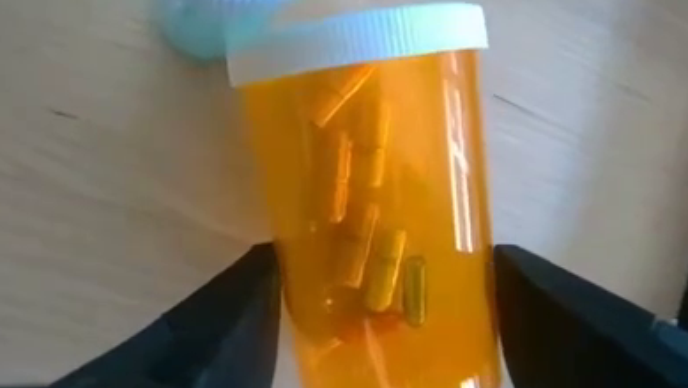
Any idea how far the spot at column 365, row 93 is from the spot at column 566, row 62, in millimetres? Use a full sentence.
The segment joining the spot at column 365, row 93 and the spot at column 566, row 62 has a length of 75 millimeters.
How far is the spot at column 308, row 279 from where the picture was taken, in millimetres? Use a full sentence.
The spot at column 308, row 279 appears at a camera distance of 94 millimeters.
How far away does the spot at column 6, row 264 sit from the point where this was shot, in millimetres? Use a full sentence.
Seen from the camera, the spot at column 6, row 264 lies at a depth of 106 millimeters.
